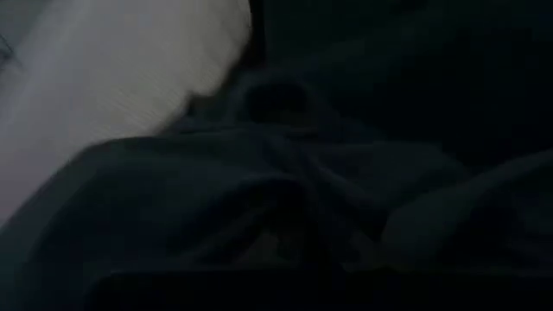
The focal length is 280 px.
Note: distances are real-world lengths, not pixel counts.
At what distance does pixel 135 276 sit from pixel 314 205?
0.07 m

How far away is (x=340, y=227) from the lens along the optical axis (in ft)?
0.25

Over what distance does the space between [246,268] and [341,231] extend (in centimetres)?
4.3

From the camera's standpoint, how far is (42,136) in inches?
5.93

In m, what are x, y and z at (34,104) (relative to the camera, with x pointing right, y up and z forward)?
(-0.130, 0.028, 0.148)

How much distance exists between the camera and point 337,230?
73 mm

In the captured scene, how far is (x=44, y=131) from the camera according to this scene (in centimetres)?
15.1

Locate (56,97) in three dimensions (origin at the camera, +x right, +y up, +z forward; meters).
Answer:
(-0.124, 0.034, 0.154)

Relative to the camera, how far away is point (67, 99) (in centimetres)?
15.8

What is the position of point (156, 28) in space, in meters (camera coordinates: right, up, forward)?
(-0.081, 0.087, 0.185)

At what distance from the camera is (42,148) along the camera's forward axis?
15.1cm

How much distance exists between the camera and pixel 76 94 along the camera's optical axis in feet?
0.53

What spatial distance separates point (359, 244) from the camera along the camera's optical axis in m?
0.07

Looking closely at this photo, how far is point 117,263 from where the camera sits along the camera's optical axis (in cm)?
11.4

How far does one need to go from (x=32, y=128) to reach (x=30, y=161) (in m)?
0.02
